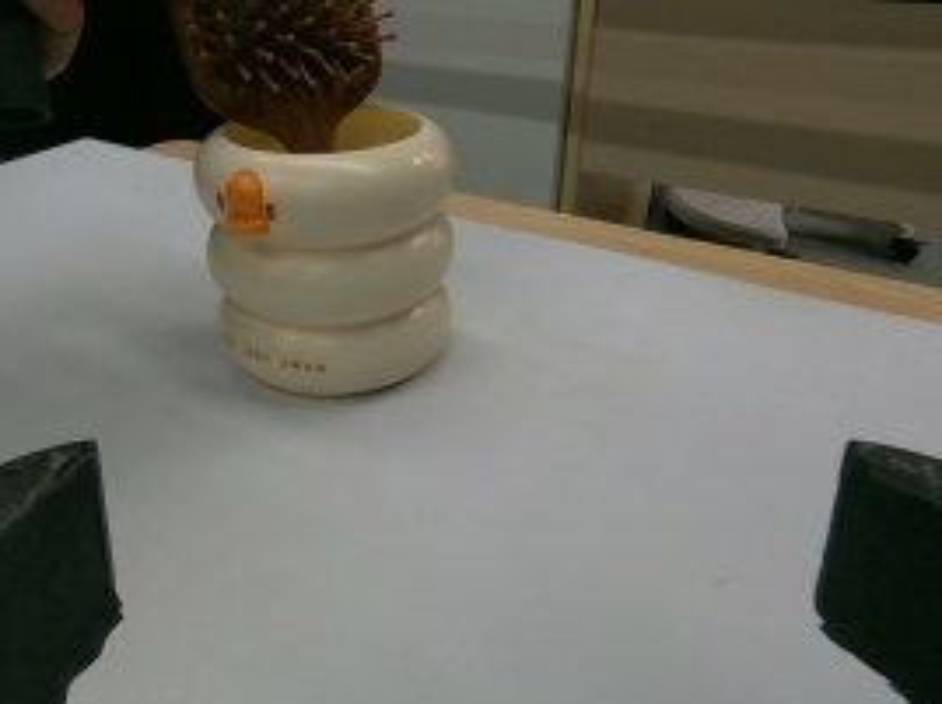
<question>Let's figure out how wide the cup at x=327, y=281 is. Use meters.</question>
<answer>0.096 m wide.</answer>
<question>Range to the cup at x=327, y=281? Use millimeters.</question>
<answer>284 mm.</answer>
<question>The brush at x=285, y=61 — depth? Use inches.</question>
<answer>The depth is 11.3 in.</answer>
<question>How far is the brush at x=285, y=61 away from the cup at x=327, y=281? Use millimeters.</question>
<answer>Estimated: 85 mm.</answer>
